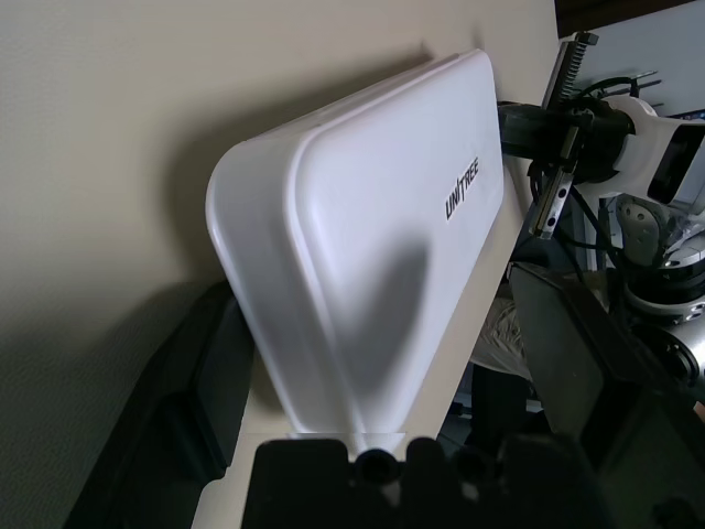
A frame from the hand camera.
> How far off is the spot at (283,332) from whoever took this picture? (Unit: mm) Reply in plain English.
It's roughly 104mm from the lens.
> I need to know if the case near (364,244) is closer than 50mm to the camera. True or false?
false
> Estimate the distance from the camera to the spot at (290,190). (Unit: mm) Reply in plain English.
The camera is 92mm from the spot at (290,190).
